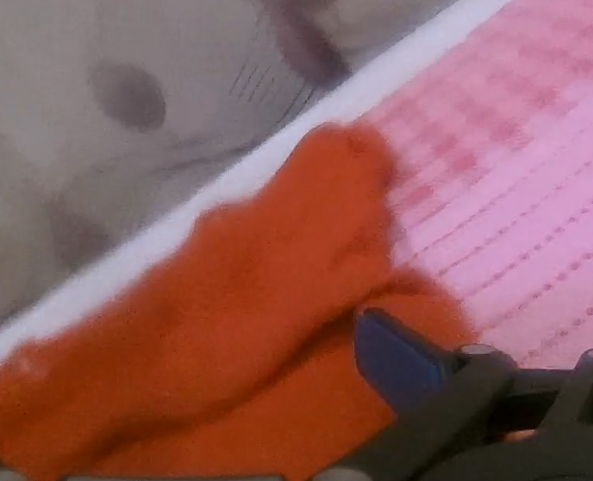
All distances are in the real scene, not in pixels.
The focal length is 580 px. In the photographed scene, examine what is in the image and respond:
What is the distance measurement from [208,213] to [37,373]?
0.554 feet

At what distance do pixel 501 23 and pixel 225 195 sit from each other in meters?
0.245

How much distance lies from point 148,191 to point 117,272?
0.085m

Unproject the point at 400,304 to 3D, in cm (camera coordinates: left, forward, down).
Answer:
(-3.6, 19.8, 2.2)

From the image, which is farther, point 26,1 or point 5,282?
point 5,282

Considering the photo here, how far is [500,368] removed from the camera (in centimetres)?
9.1

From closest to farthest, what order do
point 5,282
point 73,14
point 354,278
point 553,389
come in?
point 553,389 < point 354,278 < point 73,14 < point 5,282

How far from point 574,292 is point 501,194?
0.069 m

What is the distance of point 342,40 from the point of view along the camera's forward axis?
1.518 ft

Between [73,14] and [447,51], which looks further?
[73,14]

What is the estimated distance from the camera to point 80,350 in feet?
1.221

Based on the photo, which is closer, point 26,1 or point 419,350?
point 419,350

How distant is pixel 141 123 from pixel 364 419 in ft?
1.251

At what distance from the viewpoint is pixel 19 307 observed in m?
0.541

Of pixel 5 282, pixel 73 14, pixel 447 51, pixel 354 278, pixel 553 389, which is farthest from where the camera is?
pixel 5 282

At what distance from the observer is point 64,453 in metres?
0.248

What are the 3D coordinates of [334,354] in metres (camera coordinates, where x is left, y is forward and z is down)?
(-0.015, 0.212, 0.041)

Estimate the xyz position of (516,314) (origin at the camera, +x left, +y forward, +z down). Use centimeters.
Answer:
(-7.2, 17.9, 2.5)

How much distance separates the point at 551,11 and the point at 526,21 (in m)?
0.018

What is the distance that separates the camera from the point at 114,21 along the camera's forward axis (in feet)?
1.475

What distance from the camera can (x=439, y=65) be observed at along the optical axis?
0.366 m

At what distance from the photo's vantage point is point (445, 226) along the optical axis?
238 millimetres

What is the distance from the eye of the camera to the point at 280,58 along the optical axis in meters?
0.484
